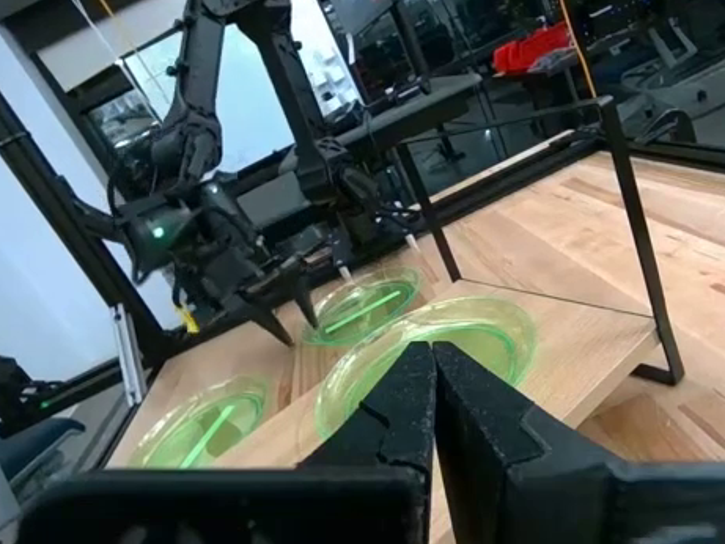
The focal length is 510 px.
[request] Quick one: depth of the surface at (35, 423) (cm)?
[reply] 81 cm
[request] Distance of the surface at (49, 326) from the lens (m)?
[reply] 2.85 m
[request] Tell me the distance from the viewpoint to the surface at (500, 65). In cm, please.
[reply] 289 cm
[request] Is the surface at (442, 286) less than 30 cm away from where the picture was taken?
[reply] Nope
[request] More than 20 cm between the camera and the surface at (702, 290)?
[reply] Yep
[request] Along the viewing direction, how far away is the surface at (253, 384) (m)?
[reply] 0.57 m
